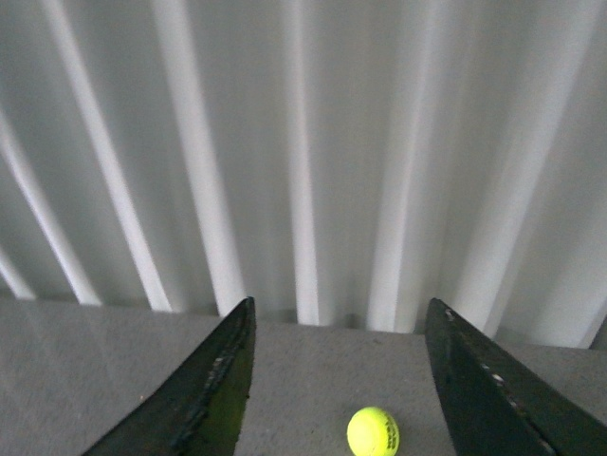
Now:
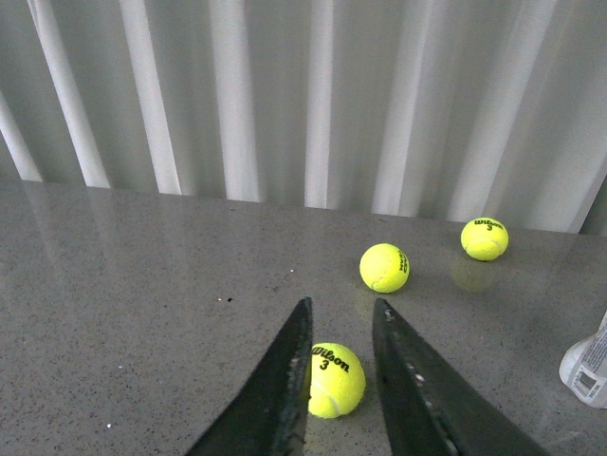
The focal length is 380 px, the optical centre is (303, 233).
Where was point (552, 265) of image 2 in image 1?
hidden
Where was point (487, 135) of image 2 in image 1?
[482, 262]
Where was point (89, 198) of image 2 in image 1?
[81, 322]
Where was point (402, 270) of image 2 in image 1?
[390, 447]
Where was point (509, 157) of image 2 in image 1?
[509, 281]
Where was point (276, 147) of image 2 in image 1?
[262, 272]
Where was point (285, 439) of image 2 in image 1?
on the gripper
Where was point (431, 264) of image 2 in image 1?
[425, 410]
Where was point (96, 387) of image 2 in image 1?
out of view
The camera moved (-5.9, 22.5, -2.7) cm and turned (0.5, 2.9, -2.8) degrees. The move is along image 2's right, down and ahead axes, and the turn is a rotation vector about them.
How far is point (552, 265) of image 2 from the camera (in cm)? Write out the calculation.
Match in image 1: hidden, so can't triangulate
Depth ≈ 60.3 cm
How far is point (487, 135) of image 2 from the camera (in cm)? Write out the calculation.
Match in image 1: (482, 262)
Lens distortion: small
Corrected for the turn = (482, 262) rotated by (-0.5, -2.9, 2.8) degrees = (458, 273)
Disparity in y = 273 - 135 = 138 px
Pixels from centre = 273 - 233 = 40 px
Depth = (focal length · move down - pixels from centre · move ahead) / disparity = (380 · 22.5 - 40 · (-2.7)) / 138 = (8550 - (-108)) / 138 = 8658 / 138 = 62.7 cm
